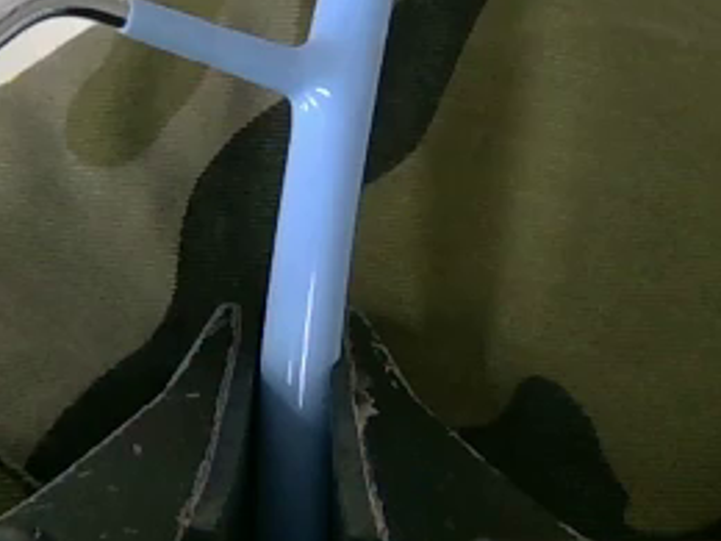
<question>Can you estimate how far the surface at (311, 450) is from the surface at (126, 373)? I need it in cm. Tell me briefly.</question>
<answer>Looks like 3.7 centimetres.</answer>
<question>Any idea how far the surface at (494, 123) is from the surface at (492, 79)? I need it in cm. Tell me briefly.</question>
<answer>About 0.7 centimetres, straight-line.</answer>
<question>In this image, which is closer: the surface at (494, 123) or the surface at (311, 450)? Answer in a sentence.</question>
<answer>The surface at (311, 450) sits closer.</answer>
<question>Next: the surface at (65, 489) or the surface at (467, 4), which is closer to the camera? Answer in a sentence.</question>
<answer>The surface at (65, 489) is closest.</answer>
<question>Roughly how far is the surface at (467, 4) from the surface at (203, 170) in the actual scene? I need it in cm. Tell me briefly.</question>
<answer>Straight line: 4.7 centimetres.</answer>
